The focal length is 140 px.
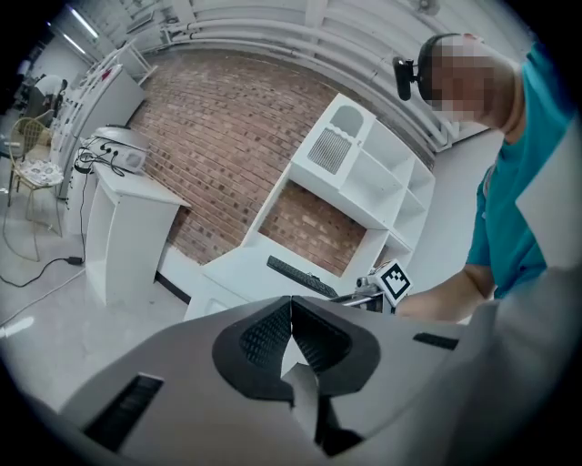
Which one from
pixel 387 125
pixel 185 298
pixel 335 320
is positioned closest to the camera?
pixel 335 320

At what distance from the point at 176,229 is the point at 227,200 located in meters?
0.50

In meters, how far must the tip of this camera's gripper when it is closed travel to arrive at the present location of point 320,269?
0.90

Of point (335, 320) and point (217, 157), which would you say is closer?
point (335, 320)

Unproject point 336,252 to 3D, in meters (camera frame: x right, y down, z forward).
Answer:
(0.353, 0.155, 1.029)

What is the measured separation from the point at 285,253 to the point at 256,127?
39.53 inches

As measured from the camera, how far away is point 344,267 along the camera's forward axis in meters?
1.04

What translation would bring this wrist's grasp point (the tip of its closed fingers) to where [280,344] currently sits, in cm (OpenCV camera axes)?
(-1.5, 2.7, -2.7)

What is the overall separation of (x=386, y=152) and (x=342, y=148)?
53.1 centimetres

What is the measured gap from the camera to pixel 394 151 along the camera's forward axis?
81.3cm

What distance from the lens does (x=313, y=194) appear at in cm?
98.6

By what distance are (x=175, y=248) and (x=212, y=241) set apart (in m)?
0.35

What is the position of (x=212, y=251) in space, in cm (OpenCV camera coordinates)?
(-59.1, 14.4, 95.7)

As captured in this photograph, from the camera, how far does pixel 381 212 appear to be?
846 mm

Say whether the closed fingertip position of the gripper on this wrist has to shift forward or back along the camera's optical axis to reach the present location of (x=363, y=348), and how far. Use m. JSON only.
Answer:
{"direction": "back", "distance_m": 0.066}

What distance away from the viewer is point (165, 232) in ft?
2.56

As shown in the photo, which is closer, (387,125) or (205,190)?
(205,190)

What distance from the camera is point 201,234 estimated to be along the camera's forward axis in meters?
0.94

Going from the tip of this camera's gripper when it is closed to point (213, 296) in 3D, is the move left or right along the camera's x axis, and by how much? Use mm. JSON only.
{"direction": "left", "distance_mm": 215}

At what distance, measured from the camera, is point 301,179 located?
815 millimetres

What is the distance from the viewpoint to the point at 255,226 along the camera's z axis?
0.69m

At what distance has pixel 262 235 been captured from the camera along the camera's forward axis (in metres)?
0.91

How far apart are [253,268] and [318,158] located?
620 millimetres

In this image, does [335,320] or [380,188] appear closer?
[335,320]

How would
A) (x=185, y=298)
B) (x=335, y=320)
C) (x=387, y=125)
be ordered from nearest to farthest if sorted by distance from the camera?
(x=335, y=320)
(x=185, y=298)
(x=387, y=125)

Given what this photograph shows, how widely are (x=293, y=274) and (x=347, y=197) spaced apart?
19.56 inches

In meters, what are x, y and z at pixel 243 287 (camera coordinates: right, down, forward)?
(-0.131, 0.152, 0.356)
